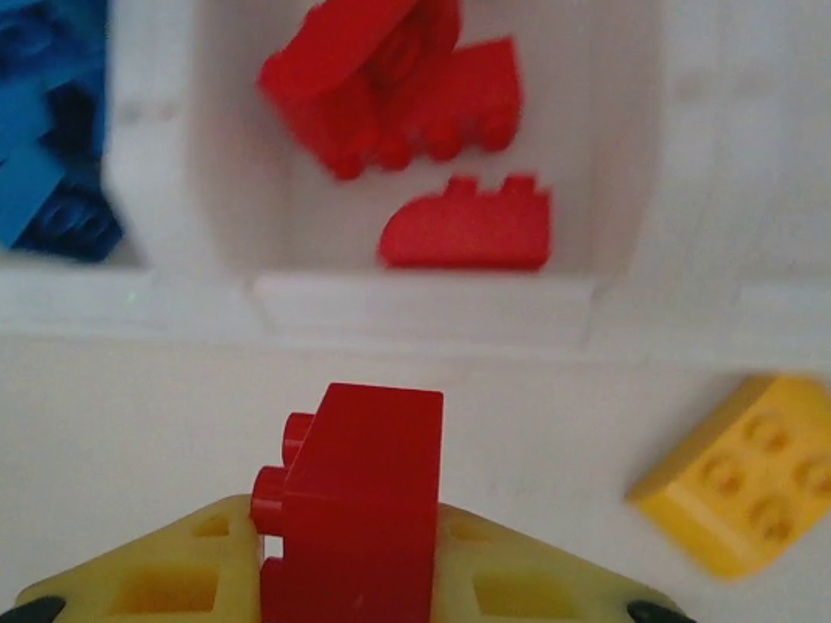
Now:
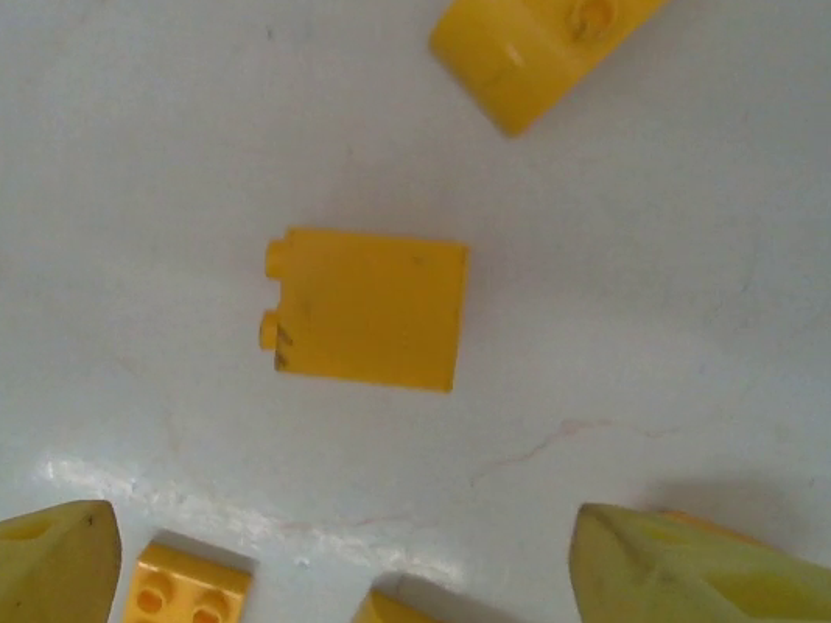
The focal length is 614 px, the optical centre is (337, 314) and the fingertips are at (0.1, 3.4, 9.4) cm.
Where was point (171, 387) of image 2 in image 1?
out of view
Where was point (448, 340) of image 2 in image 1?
out of view
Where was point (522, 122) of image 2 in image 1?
[726, 569]
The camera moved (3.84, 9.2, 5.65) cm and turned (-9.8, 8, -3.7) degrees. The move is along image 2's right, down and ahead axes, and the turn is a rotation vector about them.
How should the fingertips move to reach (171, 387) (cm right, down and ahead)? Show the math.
Same point in image 1: out of view, so can't triangulate
Estimated depth ~ 16.8 cm
Right of the camera = (x - centre x) * depth / focal length = (171 - 337) * 16.8 / 614 = -4.5 cm
Down from the camera = (y - centre y) * depth / focal length = (387 - 314) * 16.8 / 614 = 2.0 cm
Offset = (right, down, depth) - fingertips = (-4.5, 2.0, 16.8) - (0.1, 3.4, 9.4) = (-4.6, -1.4, 7.4) cm
Is that point where the fingertips would close? no
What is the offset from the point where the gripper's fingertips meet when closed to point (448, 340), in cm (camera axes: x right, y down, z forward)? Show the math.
Same point in image 1: out of view, so can't triangulate
Estimated depth ~ 12.7 cm
Right of the camera = (x - centre x) * depth / focal length = (448 - 337) * 12.7 / 614 = 2.3 cm
Down from the camera = (y - centre y) * depth / focal length = (340 - 314) * 12.7 / 614 = 0.5 cm
Offset = (right, down, depth) - fingertips = (2.3, 0.5, 12.7) - (0.1, 3.4, 9.4) = (2.2, -2.9, 3.3) cm
Is that point where the fingertips would close? no
